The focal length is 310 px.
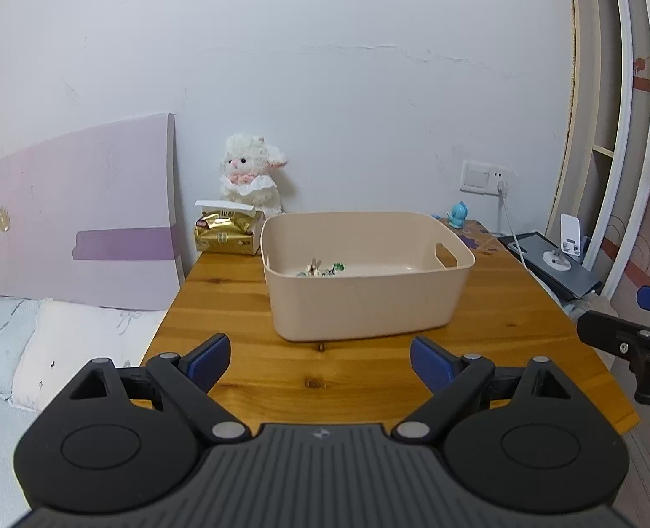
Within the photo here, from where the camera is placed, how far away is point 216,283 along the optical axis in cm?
53.2

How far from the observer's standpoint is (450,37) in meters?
0.596

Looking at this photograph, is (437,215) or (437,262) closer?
(437,262)

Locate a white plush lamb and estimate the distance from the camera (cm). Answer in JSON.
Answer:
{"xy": [252, 170], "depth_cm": 65.5}

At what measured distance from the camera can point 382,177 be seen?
78.8cm

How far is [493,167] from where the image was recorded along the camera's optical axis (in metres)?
0.777

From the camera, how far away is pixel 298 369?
376 mm

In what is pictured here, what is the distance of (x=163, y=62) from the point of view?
0.590m

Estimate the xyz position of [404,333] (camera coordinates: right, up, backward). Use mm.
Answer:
(113, -100, -435)

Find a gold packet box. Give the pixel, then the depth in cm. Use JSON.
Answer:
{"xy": [226, 235], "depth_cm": 60.3}

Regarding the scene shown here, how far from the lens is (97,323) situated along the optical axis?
0.732 metres

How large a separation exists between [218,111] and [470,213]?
2.438ft

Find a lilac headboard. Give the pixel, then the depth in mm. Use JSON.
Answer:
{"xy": [81, 212], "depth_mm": 678}

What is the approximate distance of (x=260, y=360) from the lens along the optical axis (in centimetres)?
38.7

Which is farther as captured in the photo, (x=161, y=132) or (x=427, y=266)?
(x=161, y=132)

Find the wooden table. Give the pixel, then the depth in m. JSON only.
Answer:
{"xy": [237, 309], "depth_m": 0.473}

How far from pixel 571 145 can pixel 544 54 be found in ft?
0.979

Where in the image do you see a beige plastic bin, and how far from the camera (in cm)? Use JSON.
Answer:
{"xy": [363, 300], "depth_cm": 37.4}

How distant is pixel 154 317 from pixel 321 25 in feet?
2.861

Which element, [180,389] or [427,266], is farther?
[427,266]

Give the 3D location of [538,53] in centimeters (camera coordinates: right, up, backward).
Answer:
(62.1, 60.6, -59.5)

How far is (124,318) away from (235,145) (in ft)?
1.897
